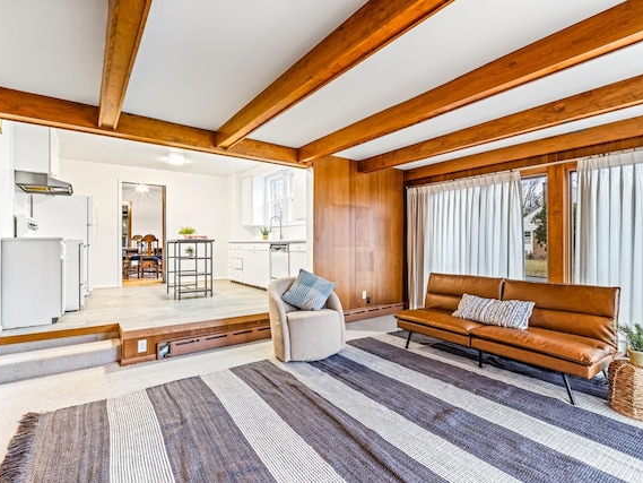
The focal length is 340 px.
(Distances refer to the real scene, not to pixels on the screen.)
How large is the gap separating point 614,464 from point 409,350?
2.03m

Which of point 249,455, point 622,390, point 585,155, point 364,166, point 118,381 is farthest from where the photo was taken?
point 364,166

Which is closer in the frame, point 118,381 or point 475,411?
point 475,411

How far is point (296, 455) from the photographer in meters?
1.93

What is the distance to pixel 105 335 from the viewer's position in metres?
3.65

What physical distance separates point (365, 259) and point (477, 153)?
2.20 m

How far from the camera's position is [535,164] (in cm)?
414

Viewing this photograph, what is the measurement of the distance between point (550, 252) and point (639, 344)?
188 cm

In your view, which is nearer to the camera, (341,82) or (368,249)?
(341,82)

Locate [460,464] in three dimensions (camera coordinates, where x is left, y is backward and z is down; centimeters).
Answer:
(-75, -183, 119)

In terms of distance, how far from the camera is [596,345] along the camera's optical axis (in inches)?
105

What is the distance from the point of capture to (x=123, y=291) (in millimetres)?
6114

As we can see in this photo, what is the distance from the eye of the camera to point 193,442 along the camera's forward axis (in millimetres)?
2042

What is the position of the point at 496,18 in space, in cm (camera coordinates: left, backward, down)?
(-98, -189, -124)

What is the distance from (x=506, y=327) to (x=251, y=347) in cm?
264

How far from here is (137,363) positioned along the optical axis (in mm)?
3388

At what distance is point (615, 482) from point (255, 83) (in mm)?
3335

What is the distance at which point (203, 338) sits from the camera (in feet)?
12.5

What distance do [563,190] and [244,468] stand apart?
4301mm

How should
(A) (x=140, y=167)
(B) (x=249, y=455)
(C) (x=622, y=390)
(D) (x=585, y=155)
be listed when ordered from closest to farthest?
(B) (x=249, y=455) → (C) (x=622, y=390) → (D) (x=585, y=155) → (A) (x=140, y=167)

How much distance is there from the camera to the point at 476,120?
3511 mm

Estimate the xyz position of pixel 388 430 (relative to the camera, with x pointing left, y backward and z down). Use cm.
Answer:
(-42, -216, 119)

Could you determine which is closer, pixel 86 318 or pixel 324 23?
pixel 324 23
